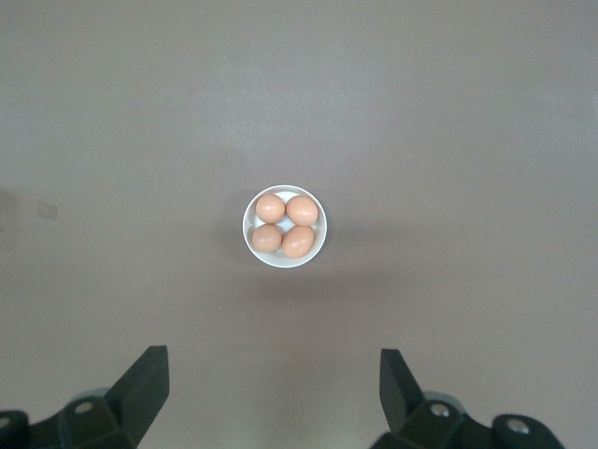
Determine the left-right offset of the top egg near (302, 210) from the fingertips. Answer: 15 mm to the right
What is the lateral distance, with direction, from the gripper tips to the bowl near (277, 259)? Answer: 21 mm to the left
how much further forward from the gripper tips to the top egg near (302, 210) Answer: 352 mm
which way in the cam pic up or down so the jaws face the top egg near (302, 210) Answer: up
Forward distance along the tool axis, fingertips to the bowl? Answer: 366 mm
